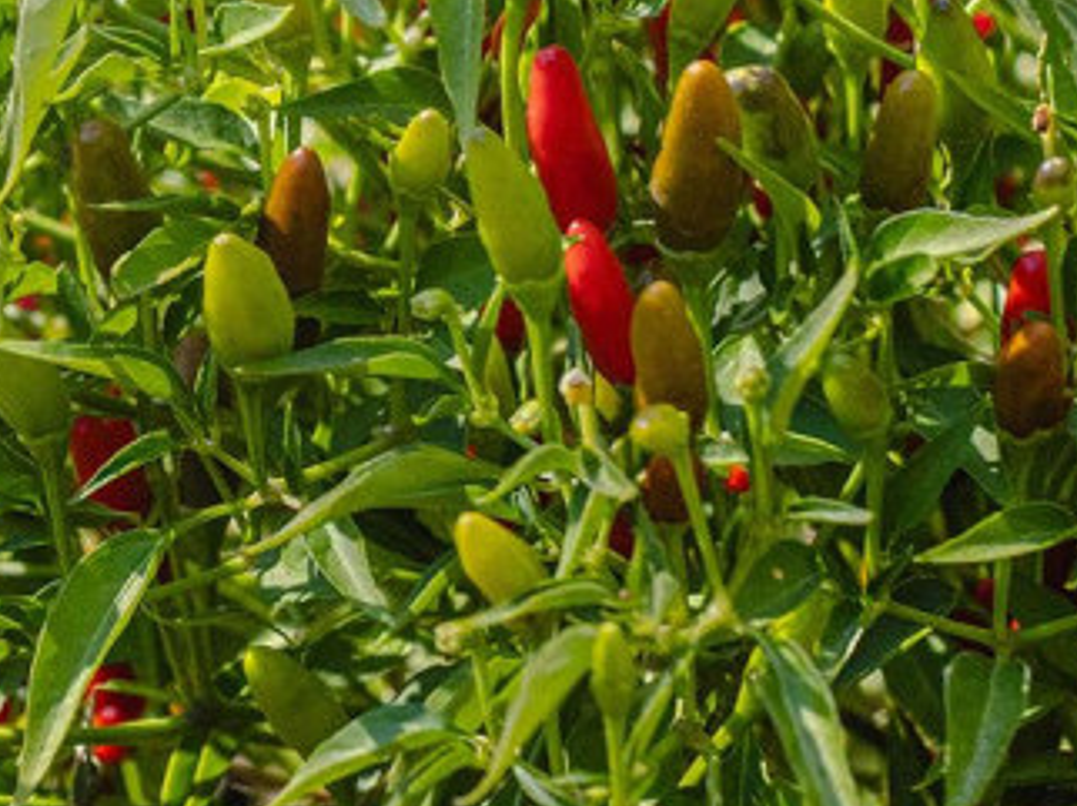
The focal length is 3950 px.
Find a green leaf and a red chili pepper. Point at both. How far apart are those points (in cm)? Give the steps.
Green leaf: at (51, 11), depth ≈ 51.4 cm
Red chili pepper: at (570, 142), depth ≈ 55.8 cm
Offset in the image plane ≈ 7.6 cm
Depth offset = 55.8 − 51.4 = 4.4 cm
Straight-line distance = √(offset in the image plane² + depth offset²) = √(7.6² + 4.4²) = 8.8 cm
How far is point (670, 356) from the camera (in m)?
0.52
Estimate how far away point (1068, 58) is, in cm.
56.5
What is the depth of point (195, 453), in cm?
60.0
